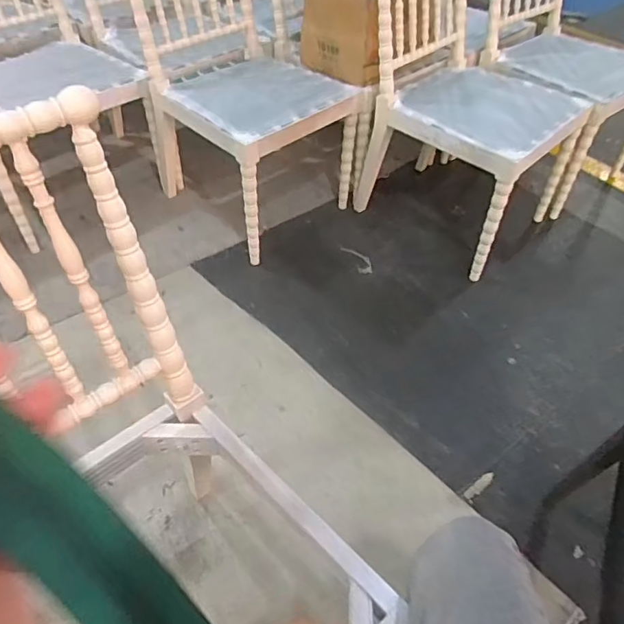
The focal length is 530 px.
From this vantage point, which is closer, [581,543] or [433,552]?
[433,552]

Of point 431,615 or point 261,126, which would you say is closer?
point 431,615

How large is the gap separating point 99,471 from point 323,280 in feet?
3.214

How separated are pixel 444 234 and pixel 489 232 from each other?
26.0 centimetres

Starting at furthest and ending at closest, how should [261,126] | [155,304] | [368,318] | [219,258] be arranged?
[219,258]
[368,318]
[261,126]
[155,304]

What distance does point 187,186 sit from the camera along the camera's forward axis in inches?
78.94

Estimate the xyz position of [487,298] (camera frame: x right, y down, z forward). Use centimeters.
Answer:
(52.3, -4.1, 157.7)

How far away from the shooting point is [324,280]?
1617 millimetres

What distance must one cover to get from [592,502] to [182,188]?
5.067ft

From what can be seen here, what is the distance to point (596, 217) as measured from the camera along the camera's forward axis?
1.796 metres

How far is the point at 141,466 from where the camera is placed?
1178mm

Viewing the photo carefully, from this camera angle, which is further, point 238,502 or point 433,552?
point 238,502

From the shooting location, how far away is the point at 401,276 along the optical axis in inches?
62.97

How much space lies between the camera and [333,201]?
5.957 ft

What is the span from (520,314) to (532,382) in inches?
9.54

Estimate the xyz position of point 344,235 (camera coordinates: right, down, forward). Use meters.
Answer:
(0.110, -0.259, 1.751)

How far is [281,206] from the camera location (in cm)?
184.7

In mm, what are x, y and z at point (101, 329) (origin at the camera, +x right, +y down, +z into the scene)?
(-260, 20, 650)

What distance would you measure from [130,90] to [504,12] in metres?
1.198

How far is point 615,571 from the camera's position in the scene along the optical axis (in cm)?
63.6

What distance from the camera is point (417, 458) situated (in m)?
1.211

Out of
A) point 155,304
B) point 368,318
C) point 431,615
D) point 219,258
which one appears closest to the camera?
point 431,615

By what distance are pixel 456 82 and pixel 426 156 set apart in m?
0.407
